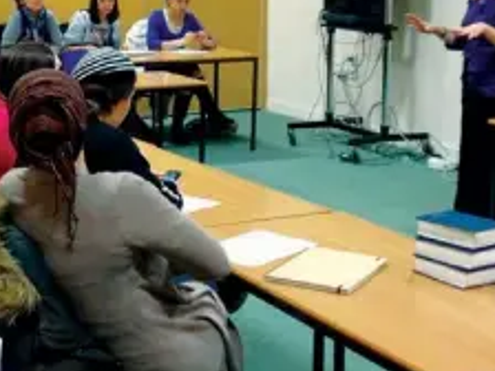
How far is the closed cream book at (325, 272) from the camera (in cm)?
250.2
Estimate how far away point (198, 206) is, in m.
3.230
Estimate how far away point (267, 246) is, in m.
2.740
